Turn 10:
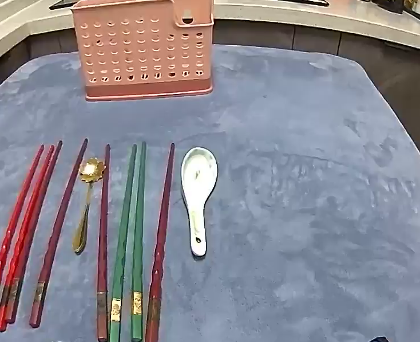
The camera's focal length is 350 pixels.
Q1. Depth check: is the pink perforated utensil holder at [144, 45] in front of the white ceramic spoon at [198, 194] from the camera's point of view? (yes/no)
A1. No

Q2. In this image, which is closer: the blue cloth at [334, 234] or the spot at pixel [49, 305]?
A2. spot at pixel [49, 305]

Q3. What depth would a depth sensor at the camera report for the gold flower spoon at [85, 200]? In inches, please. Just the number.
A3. 13.2

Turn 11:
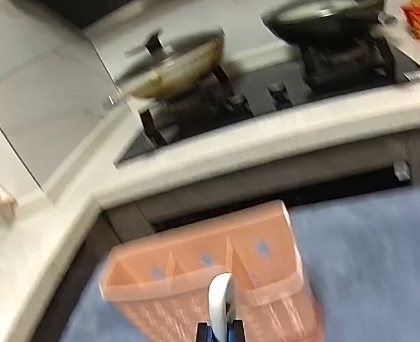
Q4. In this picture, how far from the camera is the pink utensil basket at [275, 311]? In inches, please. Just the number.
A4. 11.6

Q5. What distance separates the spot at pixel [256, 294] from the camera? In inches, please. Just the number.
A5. 11.1

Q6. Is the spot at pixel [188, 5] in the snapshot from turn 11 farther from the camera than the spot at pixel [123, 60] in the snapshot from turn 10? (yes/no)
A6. Yes

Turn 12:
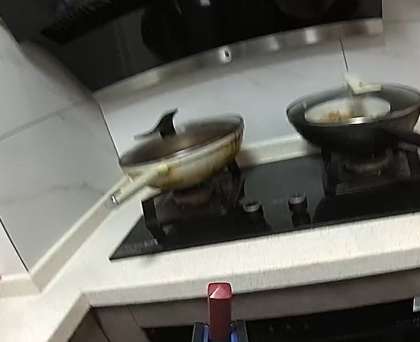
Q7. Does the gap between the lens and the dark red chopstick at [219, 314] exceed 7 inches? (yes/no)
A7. No

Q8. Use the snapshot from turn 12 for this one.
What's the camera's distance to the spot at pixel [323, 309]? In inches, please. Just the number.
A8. 22.7

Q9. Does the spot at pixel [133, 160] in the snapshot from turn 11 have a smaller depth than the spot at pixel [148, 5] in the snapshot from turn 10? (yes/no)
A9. No

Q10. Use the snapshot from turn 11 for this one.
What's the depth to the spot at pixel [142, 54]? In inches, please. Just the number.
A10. 47.2

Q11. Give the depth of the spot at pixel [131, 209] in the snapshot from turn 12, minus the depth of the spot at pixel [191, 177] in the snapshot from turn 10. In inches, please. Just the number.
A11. 27.6

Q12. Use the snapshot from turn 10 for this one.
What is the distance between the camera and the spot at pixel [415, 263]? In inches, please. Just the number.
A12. 10.9

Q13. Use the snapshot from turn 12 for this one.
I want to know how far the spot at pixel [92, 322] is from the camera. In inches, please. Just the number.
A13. 26.6

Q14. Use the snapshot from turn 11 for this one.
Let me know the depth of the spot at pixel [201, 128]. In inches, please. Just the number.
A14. 32.6

